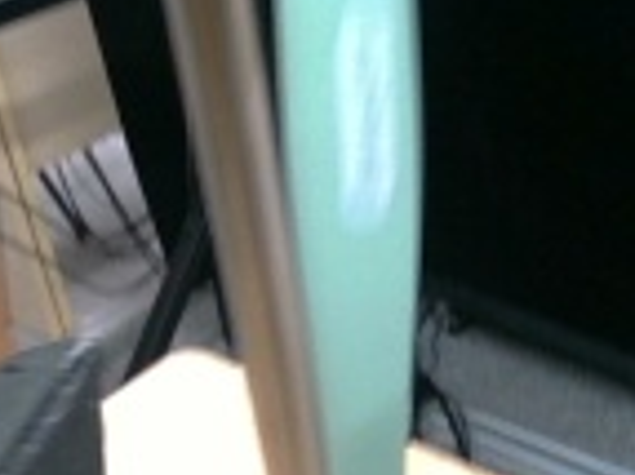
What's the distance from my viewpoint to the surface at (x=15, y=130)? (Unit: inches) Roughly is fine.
64 inches

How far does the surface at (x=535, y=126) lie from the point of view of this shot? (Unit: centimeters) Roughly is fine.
129 centimeters

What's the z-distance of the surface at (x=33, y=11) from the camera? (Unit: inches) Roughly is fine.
49 inches

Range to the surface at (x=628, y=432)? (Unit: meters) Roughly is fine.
1.42 meters

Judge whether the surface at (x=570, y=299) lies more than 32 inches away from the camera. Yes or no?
yes

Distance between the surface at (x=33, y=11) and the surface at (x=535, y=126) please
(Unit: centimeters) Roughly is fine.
66 centimeters

